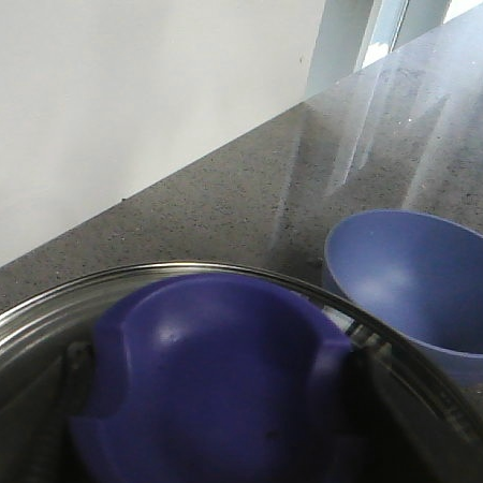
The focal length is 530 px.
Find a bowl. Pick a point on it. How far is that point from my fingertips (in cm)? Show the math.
Where the fingertips would meet: pixel (218, 386), depth ~ 11.6 cm
Bowl: pixel (214, 413), depth ~ 11.0 cm
Ahead = object depth - fingertip depth = 11.0 - 11.6 = -0.6 cm
Right of the fingertips ~ -0.1 cm
Down from the fingertips ~ 0.4 cm
Distance = sqrt(ahead**2 + right**2 + down**2) = sqrt((-0.6)**2 + (-0.1)**2 + 0.4**2) = 0.7 cm
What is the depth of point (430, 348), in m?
0.307
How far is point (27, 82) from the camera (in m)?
0.350
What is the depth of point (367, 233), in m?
0.401
